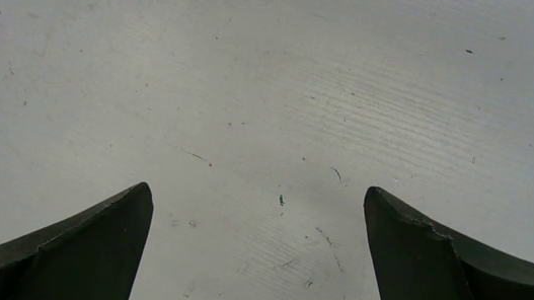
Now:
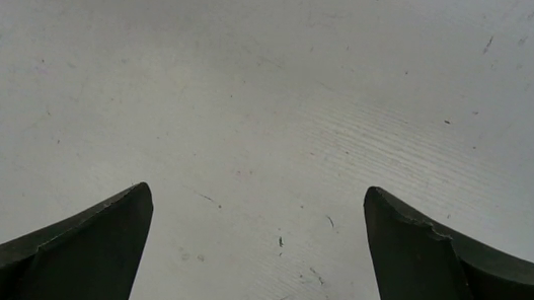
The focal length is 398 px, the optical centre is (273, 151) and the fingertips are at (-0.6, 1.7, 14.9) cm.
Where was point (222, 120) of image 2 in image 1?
[207, 66]
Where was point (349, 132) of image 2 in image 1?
[354, 70]
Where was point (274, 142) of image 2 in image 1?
[268, 87]
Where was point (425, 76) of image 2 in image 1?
out of view
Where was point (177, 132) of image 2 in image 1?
[158, 83]
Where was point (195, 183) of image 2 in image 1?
[181, 140]
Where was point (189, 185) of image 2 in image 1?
[175, 143]
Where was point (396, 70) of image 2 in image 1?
out of view
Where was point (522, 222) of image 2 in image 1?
out of view
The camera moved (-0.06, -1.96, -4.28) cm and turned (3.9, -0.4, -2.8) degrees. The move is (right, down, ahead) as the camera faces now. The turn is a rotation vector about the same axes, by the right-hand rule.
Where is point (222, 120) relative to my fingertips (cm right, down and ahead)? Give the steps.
Same point in image 1: (207, 66)
Lens distortion: small
Corrected for the turn = (207, 66) rotated by (-3.9, 0.4, 2.8) degrees = (214, 91)
Parallax in y = 91 − 120 = -29 px
Pixels from centre = 91 − 151 = -60 px
Depth = (focal length × move down − pixels from centre × move ahead) / parallax = (398 × (-1.96) − (-60) × (-4.28)) / (-29) = (-780.08 − 256.8) / (-29) = -1036.88 / (-29) = 35.8 cm
Right of the camera = (x − centre x) × depth / focal length = (222 − 273) × 35.8 / 398 = -4.6 cm
Down from the camera = (y − centre y) × depth / focal length = (120 − 151) × 35.8 / 398 = -2.8 cm
Offset = (right, down, depth) − fingertips = (-4.6, -2.8, 35.8) − (-0.6, 1.7, 14.9) = (-4.0, -4.5, 20.9) cm
Between the fingers? no
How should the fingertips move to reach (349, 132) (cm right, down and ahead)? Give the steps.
Same point in image 1: (354, 70)
Lens distortion: small
Corrected for the turn = (354, 70) rotated by (-3.9, 0.4, 2.8) degrees = (359, 102)
Parallax in y = 102 − 132 = -30 px
Pixels from centre = 102 − 151 = -49 px
Depth = (focal length × move down − pixels from centre × move ahead) / parallax = (398 × (-1.96) − (-49) × (-4.28)) / (-30) = (-780.08 − 209.72) / (-30) = -989.8 / (-30) = 33.0 cm
Right of the camera = (x − centre x) × depth / focal length = (349 − 273) × 33.0 / 398 = 6.3 cm
Down from the camera = (y − centre y) × depth / focal length = (132 − 151) × 33.0 / 398 = -1.6 cm
Offset = (right, down, depth) − fingertips = (6.3, -1.6, 33.0) − (-0.6, 1.7, 14.9) = (6.9, -3.3, 18.1) cm
Between the fingers? no
